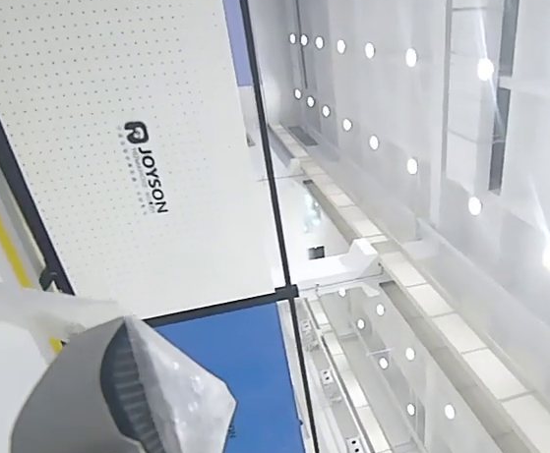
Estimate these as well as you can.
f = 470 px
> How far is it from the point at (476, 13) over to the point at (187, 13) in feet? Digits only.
26.9
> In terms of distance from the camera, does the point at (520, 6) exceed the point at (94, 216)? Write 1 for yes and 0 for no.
1
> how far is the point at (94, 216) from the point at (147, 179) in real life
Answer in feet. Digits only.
1.0
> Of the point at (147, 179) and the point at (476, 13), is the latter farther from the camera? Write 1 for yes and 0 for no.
1
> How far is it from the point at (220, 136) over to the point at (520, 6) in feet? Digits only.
24.4
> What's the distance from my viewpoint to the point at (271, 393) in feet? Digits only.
9.4
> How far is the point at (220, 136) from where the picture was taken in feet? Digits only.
7.7
